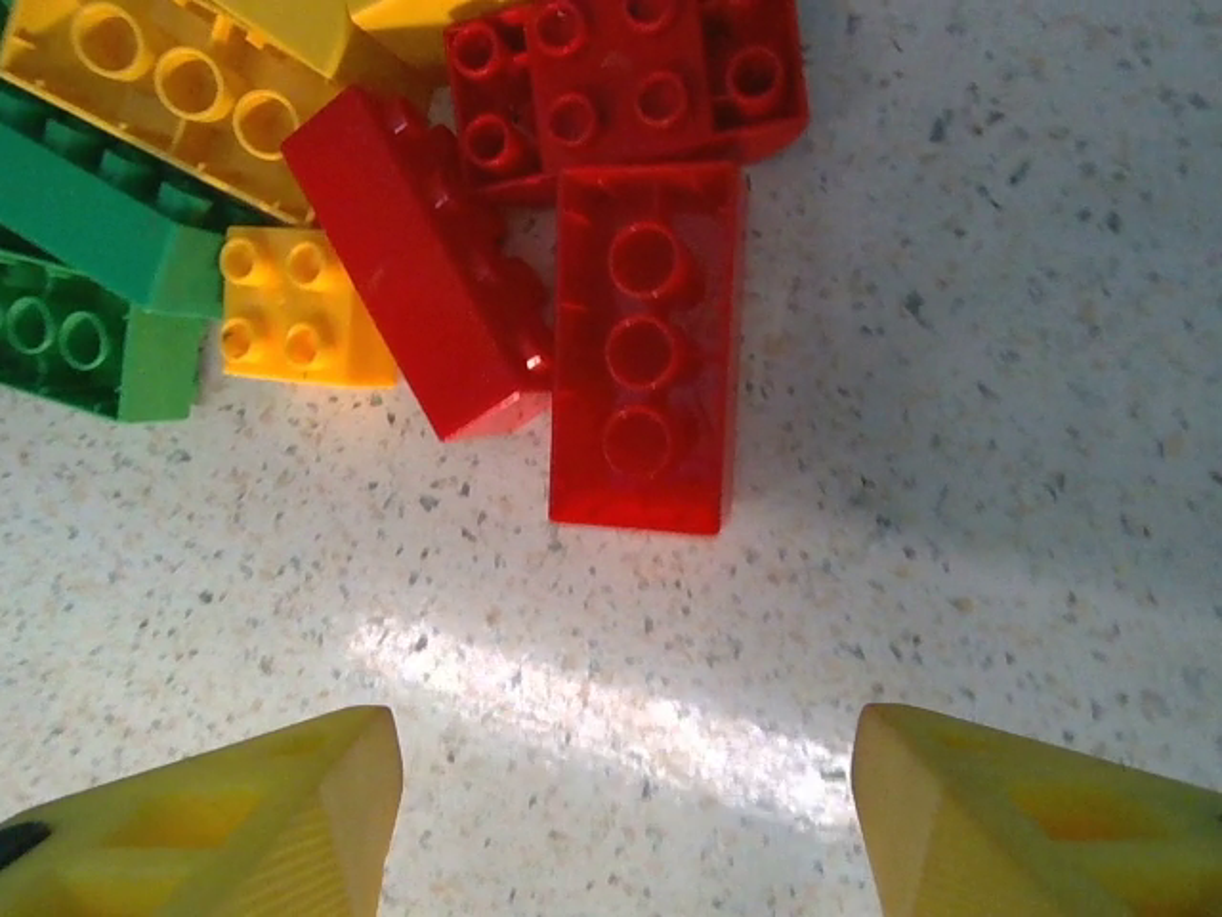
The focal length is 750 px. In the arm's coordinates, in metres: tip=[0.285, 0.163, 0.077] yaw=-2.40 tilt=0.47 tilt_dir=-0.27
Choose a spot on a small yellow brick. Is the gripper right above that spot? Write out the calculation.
Small yellow brick: at (302, 306)
Where the gripper would land: (705, 610)
Gap right in the picture ≈ -0.079 m
Gap up in the picture ≈ 0.064 m
Picture right, in the arm's axes = (cos(yaw), sin(yaw)) = (cos(-2.40), sin(-2.40)) = (-0.737, -0.675)
Picture up, in the arm's axes = (-sin(yaw), cos(yaw)) = (0.675, -0.737)
Move = gap right × picture right + gap up × picture up = -0.079 × (-0.737, -0.675) + 0.064 × (0.675, -0.737) = (0.101, 0.006) m
Target = tip + move = (0.285, 0.163) + (0.101, 0.006) = (0.386, 0.169) m
Distance to move = √(0.101² + 0.006²) = 0.101 m
Lined up (within 0.02 m)? 0.101 ≥ 0.02, so no
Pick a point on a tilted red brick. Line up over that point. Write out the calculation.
Tilted red brick: at (413, 268)
Where the gripper would land: (705, 610)
Gap right in the picture ≈ -0.045 m
Gap up in the picture ≈ 0.067 m
Picture right, in the arm's axes = (cos(yaw), sin(yaw)) = (cos(-2.40), sin(-2.40)) = (-0.737, -0.675)
Picture up, in the arm's axes = (-sin(yaw), cos(yaw)) = (0.675, -0.737)
Move = gap right × picture right + gap up × picture up = -0.045 × (-0.737, -0.675) + 0.067 × (0.675, -0.737) = (0.078, -0.019) m
Target = tip + move = (0.285, 0.163) + (0.078, -0.019) = (0.363, 0.144) m
Distance to move = √(0.078² + (-0.019)²) = 0.080 m
Lined up already (within 0.02 m)? 0.080 ≥ 0.02, so no
